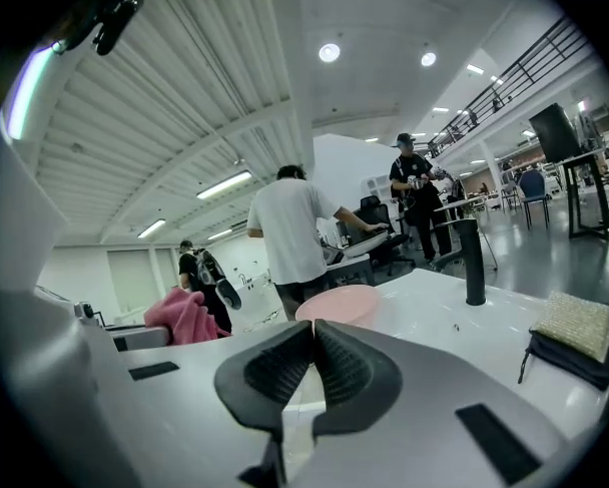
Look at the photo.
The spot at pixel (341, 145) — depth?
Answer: Looks like 3.70 metres.
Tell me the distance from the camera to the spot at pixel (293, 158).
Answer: That's 3.10 metres.
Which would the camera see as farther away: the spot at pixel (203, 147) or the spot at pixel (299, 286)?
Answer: The spot at pixel (203, 147) lies farther out.
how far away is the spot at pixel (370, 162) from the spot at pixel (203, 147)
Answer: About 3.84 metres.
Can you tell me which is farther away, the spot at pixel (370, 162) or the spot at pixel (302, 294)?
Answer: The spot at pixel (370, 162) is farther.
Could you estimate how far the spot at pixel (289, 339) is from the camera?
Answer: That's 0.08 metres.
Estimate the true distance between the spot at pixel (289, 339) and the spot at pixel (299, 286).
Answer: It comes to 1.01 metres.
